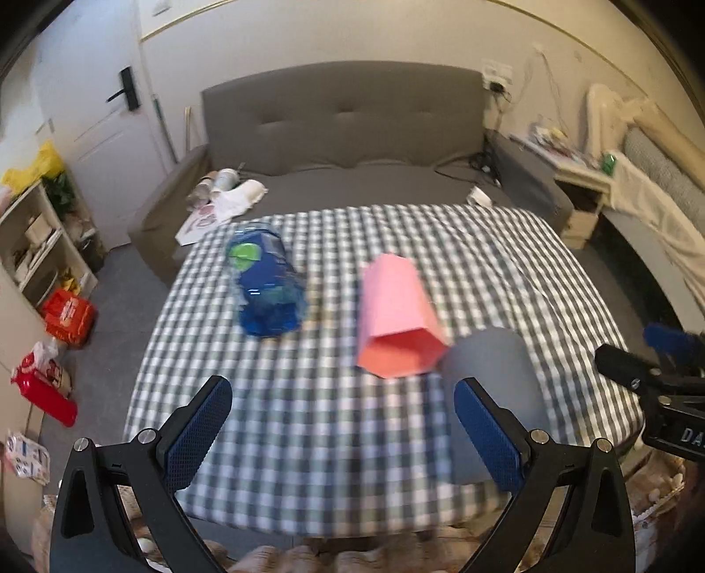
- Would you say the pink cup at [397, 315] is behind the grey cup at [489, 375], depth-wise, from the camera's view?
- yes
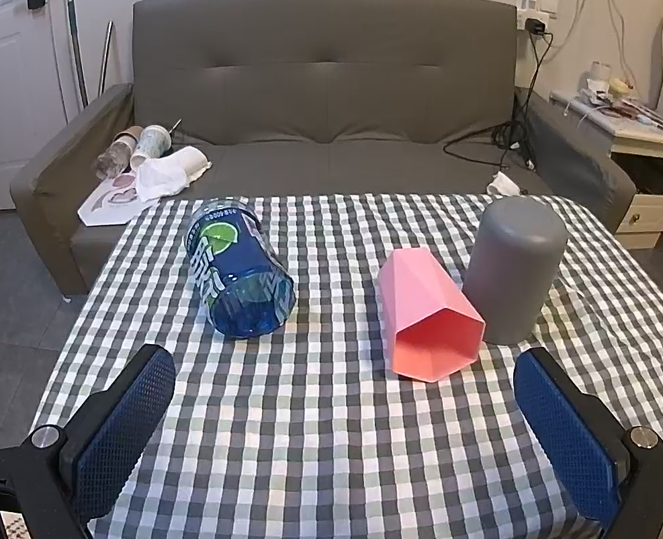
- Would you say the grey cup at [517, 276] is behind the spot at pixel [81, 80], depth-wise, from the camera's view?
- no
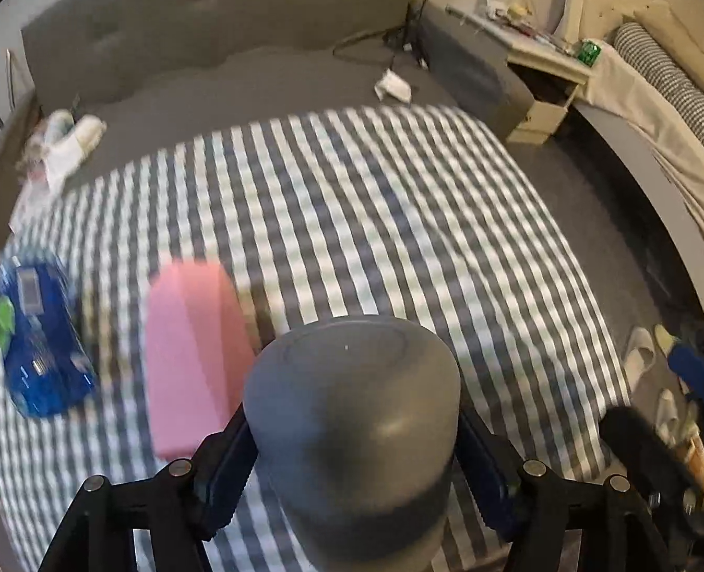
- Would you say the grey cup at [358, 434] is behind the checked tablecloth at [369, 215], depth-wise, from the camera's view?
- no
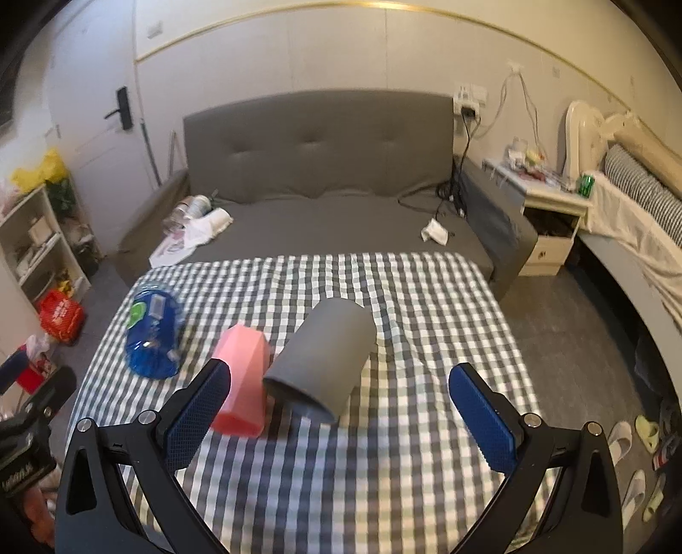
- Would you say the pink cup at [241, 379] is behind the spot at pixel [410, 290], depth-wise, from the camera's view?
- no
